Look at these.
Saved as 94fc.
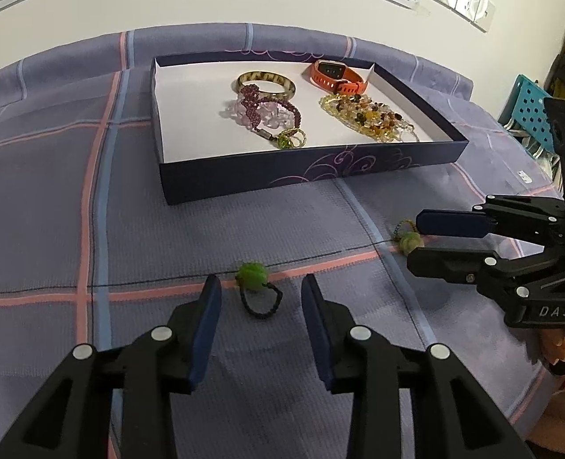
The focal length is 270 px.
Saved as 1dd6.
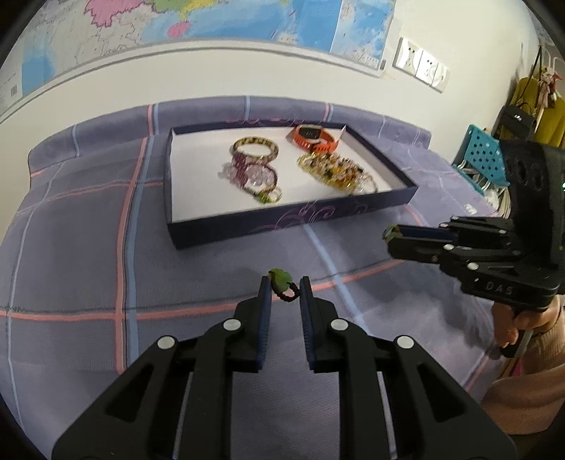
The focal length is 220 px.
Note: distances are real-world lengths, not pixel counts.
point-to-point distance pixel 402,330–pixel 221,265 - 16.0 cm
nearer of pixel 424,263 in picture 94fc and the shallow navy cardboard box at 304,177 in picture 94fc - Pixel 424,263 in picture 94fc
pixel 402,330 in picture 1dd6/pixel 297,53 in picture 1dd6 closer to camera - Pixel 402,330 in picture 1dd6
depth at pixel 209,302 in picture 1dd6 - 14.1 cm
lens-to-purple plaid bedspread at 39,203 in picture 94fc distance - 12.4 cm
